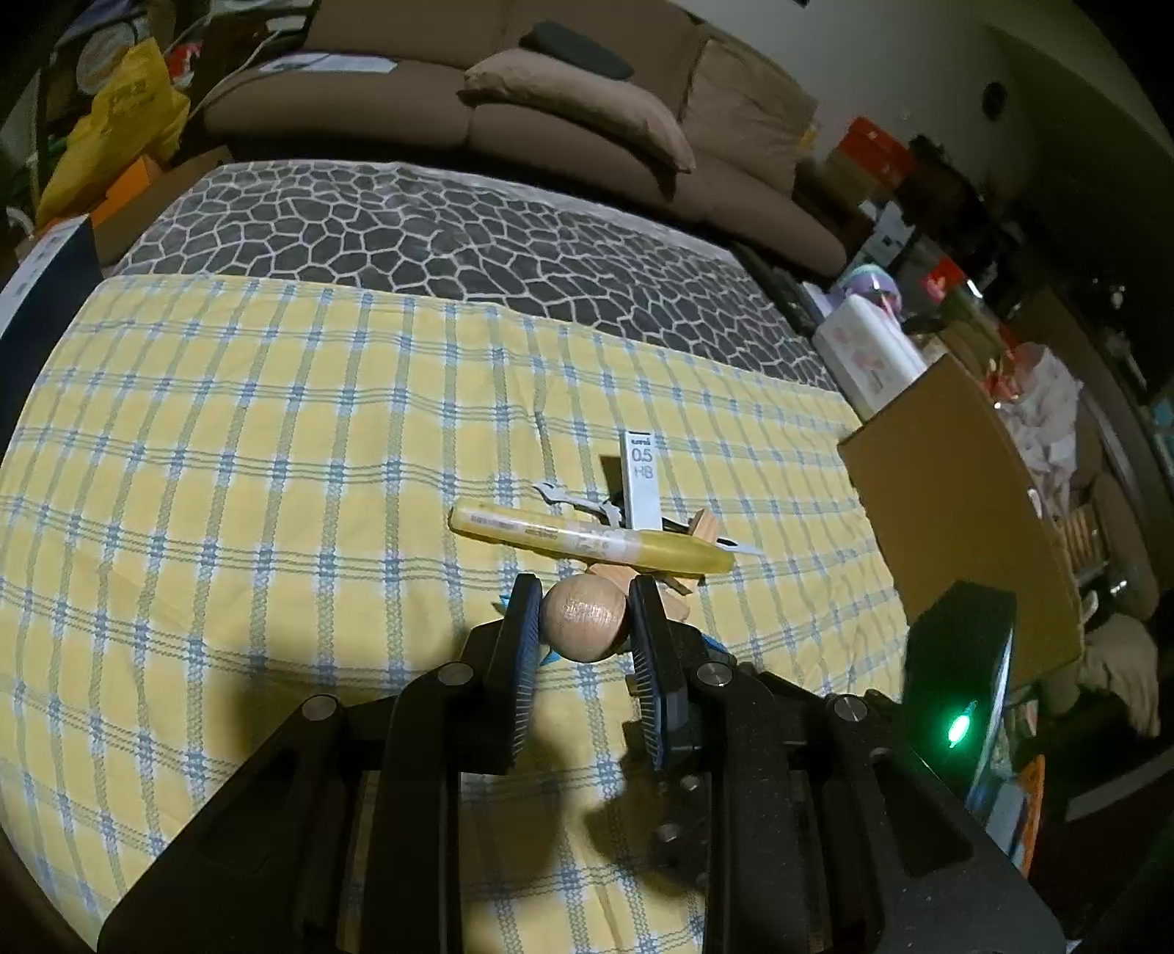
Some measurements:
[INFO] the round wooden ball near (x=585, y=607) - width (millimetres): 21
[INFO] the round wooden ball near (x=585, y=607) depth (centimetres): 10.8
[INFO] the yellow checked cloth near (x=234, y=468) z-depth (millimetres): 168
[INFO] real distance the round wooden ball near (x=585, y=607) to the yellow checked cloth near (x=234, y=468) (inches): 7.0
